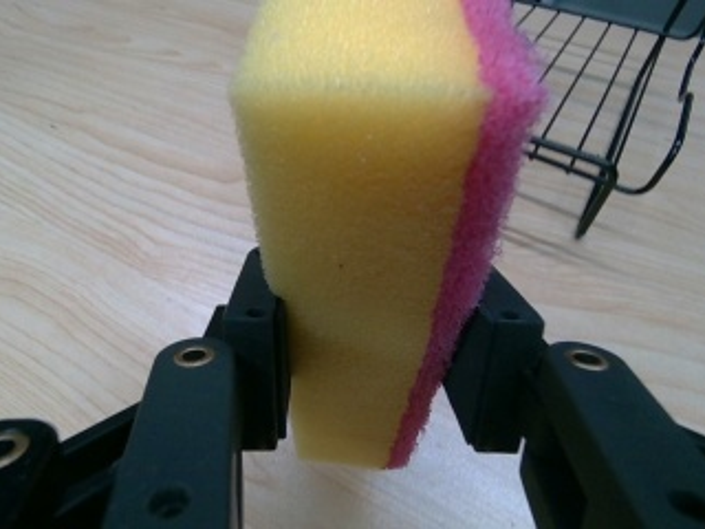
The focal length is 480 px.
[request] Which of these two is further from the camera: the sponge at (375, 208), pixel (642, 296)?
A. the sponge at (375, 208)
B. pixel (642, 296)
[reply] B.
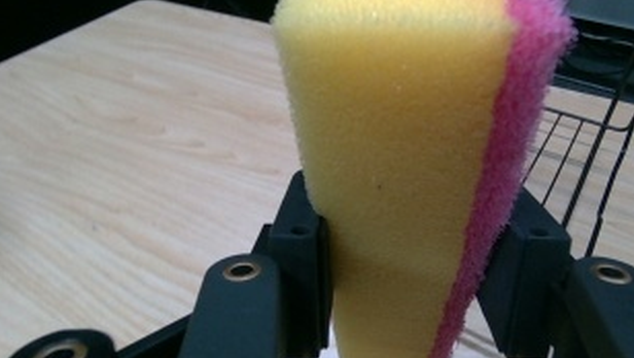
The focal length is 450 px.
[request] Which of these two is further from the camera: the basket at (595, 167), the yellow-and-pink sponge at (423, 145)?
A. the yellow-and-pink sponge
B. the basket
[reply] B.
